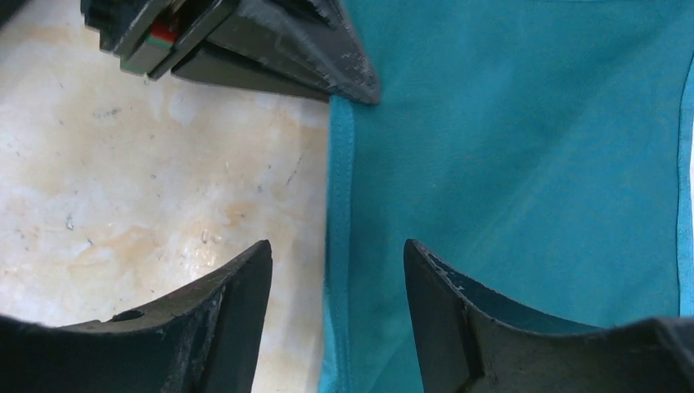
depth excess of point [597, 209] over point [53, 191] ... 5.4 centimetres.
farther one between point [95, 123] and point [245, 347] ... Point [95, 123].
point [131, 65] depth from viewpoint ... 11.7 centimetres.
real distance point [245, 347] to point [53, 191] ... 12.0 centimetres.
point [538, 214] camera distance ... 19.9 centimetres.
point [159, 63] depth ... 11.6 centimetres.
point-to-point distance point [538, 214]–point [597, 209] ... 4.1 centimetres.
